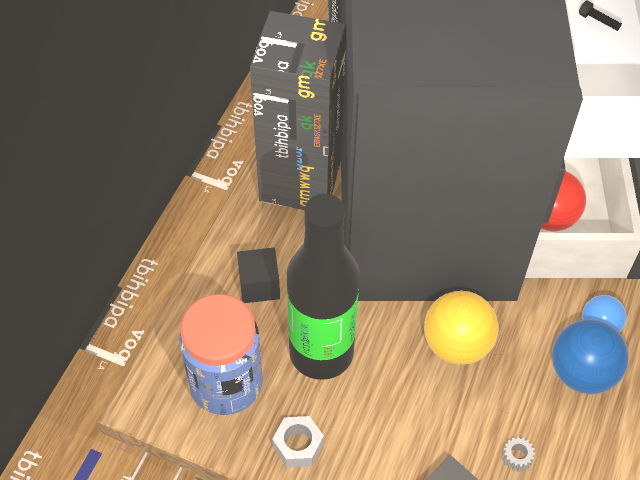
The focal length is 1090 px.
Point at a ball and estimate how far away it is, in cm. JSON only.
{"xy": [606, 311], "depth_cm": 99.0}
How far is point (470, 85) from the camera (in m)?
0.796
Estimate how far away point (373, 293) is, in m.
1.027
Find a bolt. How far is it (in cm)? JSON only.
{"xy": [598, 15], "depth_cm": 94.9}
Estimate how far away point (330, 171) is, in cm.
105.2
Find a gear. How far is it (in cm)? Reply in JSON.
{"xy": [521, 447], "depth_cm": 95.2}
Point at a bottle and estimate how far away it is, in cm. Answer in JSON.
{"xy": [322, 293], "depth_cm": 86.9}
